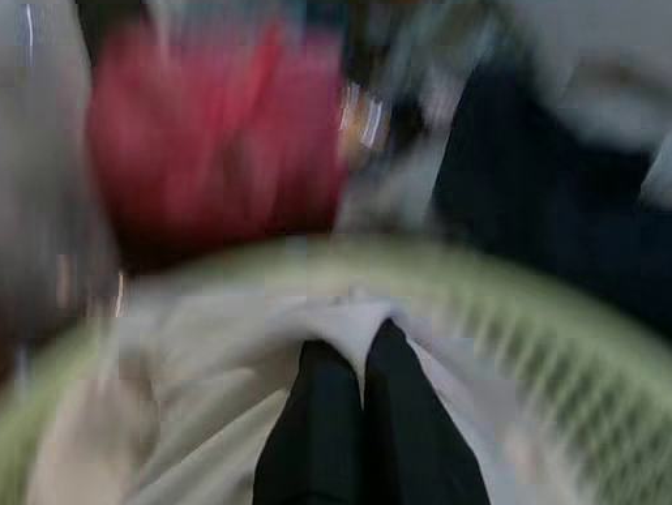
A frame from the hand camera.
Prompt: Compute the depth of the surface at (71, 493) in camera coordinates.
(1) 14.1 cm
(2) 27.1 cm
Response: (1)

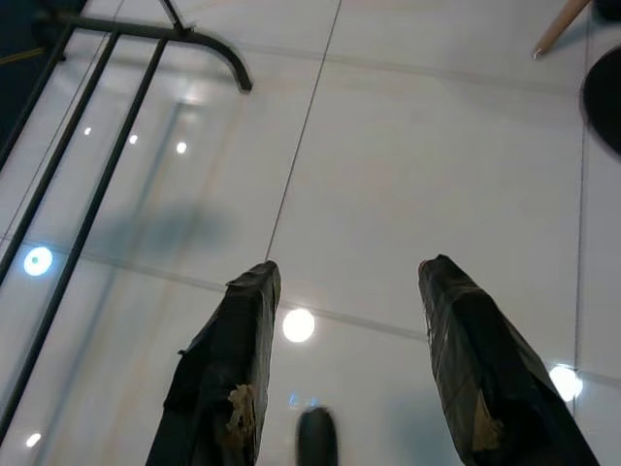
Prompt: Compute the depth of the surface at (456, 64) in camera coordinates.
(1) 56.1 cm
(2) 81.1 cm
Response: (2)

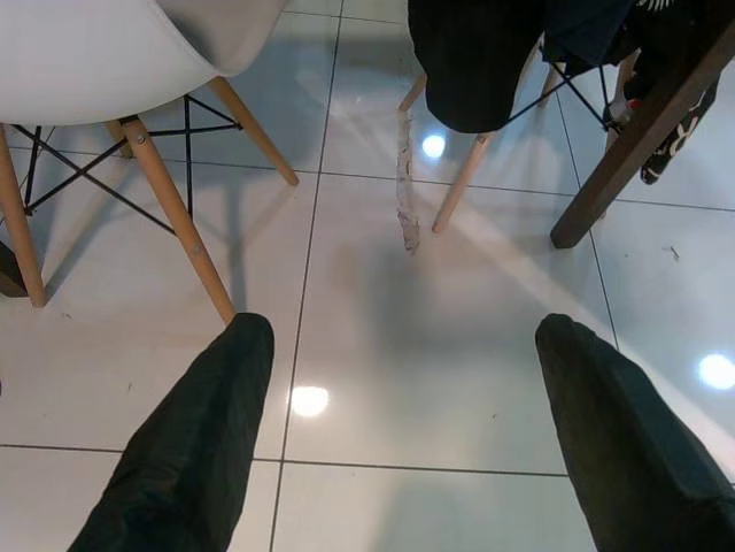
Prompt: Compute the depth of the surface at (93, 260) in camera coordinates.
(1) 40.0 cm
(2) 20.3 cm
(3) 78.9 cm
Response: (3)

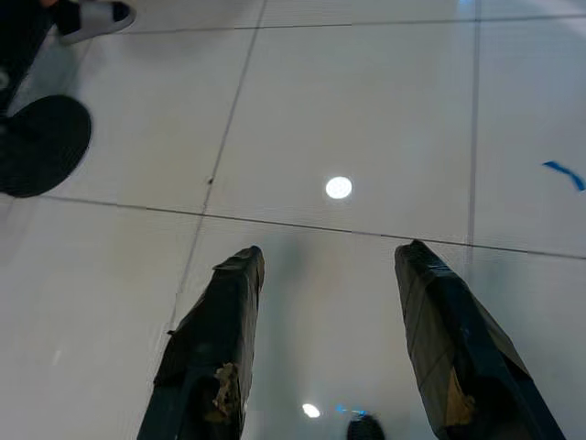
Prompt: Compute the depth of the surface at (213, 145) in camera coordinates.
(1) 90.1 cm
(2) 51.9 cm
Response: (1)

